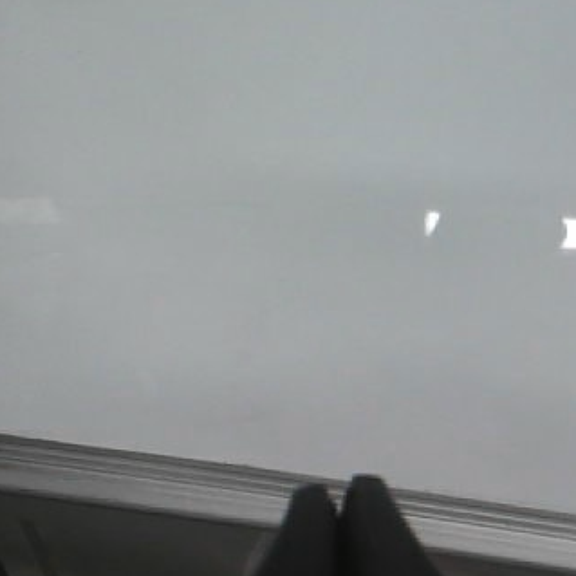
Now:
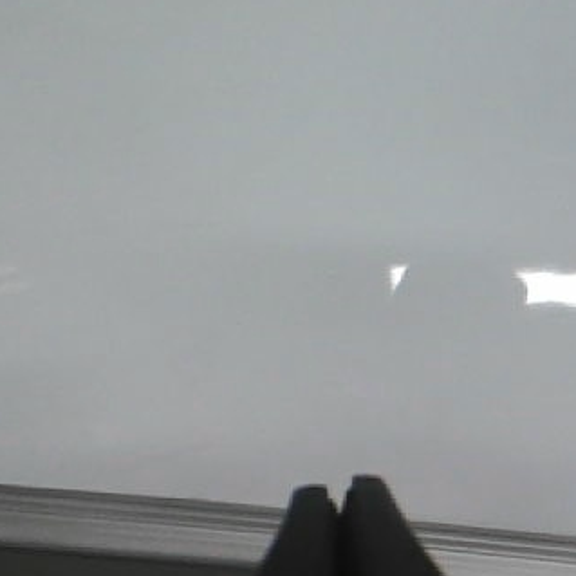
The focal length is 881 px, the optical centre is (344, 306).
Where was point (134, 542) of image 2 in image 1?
[184, 502]
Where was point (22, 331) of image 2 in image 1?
[81, 298]
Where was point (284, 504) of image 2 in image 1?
[327, 474]
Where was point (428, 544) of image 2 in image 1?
[464, 519]
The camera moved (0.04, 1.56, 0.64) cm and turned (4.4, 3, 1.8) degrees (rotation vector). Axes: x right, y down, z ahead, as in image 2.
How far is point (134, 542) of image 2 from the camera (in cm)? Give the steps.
In image 1: (184, 502)
Lens distortion: small
Corrected for the turn = (184, 502) rotated by (-4.4, -3, -1.8) degrees = (140, 583)
Parallax in y = 583 − 542 = 41 px
Pixels from centre = 583 − 306 = 277 px
Depth = (focal length × move down − pixels from centre × move ahead) ÷ parallax = (881 × 1.56 − 277 × 0.64) ÷ 41 = (1374.36 − 177.28) ÷ 41 = 1197.08 ÷ 41 = 29.2 cm
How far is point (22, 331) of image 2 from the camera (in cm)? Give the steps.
In image 1: (81, 298)
Lens distortion: small
Corrected for the turn = (81, 298) rotated by (-4.4, -3, -1.8) degrees = (30, 375)
Parallax in y = 375 − 331 = 44 px
Pixels from centre = 375 − 306 = 69 px
Depth = (focal length × move down − pixels from centre × move ahead) ÷ parallax = (881 × 1.56 − 69 × 0.64) ÷ 44 = (1374.36 − 44.16) ÷ 44 = 1330.2 ÷ 44 = 30.2 cm
